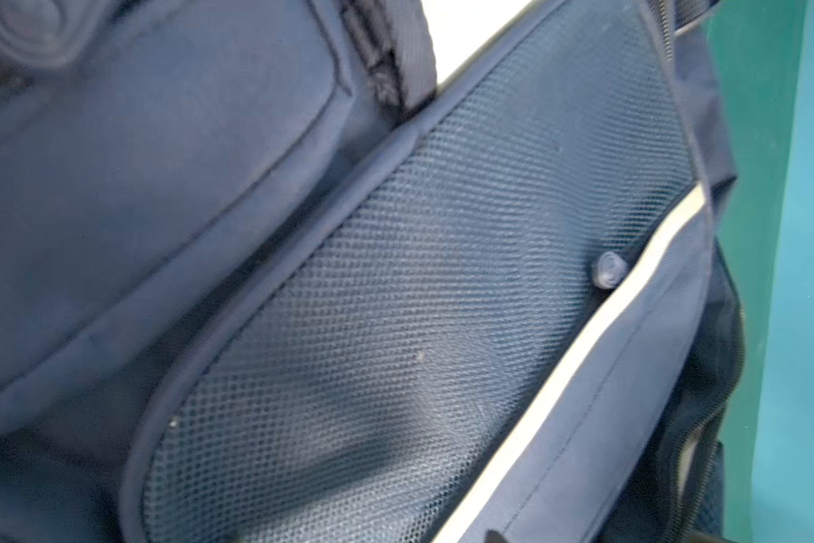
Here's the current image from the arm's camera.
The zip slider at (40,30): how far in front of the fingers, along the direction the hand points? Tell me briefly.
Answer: Close to 0.005m.
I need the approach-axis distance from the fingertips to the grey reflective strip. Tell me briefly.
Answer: Still 0.020m.
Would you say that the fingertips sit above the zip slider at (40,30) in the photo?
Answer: No.
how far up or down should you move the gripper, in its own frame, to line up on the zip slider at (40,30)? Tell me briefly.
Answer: A correction of 0.101m up.
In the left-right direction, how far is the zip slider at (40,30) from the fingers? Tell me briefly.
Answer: From here, 0.050m to the left.
